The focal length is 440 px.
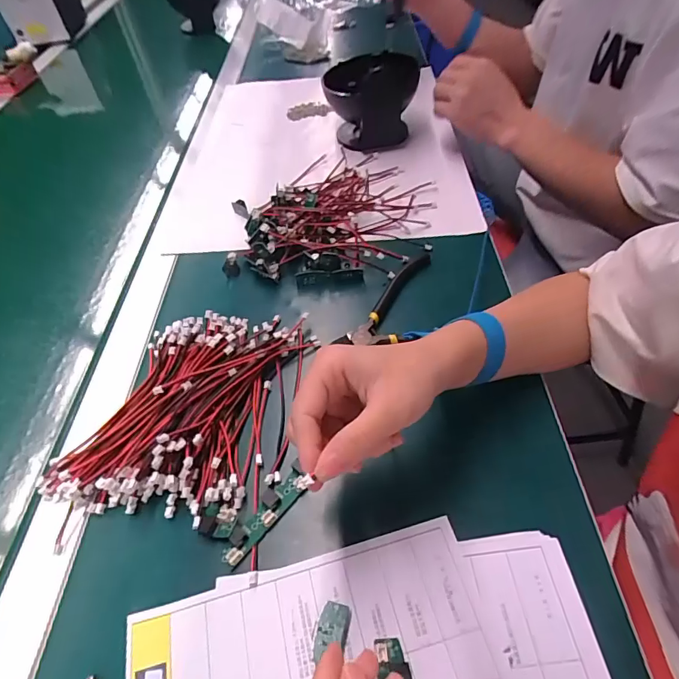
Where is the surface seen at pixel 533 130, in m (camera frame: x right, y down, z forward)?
(0.239, -0.259, 0.546)

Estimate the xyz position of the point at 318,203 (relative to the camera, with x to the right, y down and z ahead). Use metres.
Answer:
(-0.023, -0.147, 0.480)

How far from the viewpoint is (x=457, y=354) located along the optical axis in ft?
0.867

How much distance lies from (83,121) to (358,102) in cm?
88.9

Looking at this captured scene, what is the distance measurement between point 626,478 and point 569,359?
96.2 centimetres

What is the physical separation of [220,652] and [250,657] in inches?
0.72

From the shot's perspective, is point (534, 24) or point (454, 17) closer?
point (534, 24)

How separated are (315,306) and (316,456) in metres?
0.229

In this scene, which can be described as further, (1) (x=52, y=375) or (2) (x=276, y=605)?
(1) (x=52, y=375)

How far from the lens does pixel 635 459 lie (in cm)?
101.6

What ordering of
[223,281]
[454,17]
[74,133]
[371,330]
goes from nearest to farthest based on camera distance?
[371,330] → [223,281] → [454,17] → [74,133]

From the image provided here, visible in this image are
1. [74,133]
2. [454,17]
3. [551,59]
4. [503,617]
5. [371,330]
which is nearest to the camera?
[503,617]

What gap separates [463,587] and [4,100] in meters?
1.106

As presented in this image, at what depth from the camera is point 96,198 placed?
1.153 meters

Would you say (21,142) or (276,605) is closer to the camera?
(276,605)

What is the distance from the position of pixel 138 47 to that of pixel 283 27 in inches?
32.37

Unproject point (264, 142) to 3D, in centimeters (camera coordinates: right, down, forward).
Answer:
(-11.1, -29.4, 65.9)

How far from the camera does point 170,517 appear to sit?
307mm

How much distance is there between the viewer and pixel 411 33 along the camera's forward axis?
796 mm

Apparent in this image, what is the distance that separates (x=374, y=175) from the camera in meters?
0.562

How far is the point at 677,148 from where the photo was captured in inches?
15.56

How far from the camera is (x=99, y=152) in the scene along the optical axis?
1.140 meters

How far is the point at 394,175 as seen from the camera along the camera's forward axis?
57.1 cm
